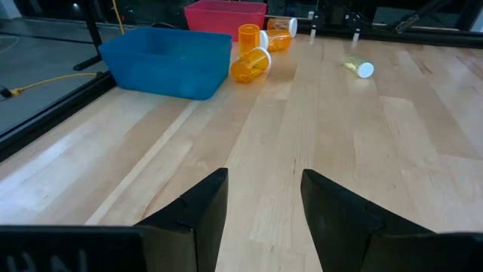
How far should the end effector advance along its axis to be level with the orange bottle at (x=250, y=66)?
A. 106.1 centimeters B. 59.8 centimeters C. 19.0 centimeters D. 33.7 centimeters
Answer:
D. 33.7 centimeters
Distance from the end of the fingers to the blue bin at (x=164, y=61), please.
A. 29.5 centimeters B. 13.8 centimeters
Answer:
A. 29.5 centimeters
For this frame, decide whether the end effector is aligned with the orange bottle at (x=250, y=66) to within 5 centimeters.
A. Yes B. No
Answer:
A. Yes
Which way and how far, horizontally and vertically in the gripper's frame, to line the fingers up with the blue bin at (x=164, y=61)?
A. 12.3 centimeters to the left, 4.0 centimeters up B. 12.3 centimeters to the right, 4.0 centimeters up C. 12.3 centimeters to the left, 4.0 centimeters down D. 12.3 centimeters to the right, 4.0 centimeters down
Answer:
A. 12.3 centimeters to the left, 4.0 centimeters up
